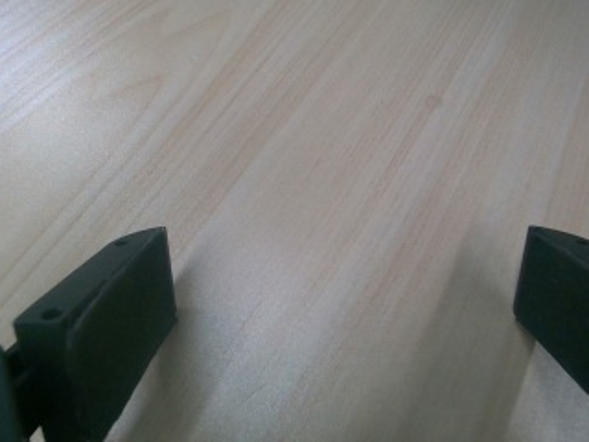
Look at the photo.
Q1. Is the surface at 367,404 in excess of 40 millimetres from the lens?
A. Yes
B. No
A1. A.

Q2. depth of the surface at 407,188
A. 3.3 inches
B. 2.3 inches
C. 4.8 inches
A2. C.

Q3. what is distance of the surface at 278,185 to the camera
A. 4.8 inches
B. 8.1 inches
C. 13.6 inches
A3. A.

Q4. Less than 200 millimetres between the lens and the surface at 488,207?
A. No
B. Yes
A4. B.

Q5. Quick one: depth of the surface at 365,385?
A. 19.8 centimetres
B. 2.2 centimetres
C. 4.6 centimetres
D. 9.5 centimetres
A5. D.

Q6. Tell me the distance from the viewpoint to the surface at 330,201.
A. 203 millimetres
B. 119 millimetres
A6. B.

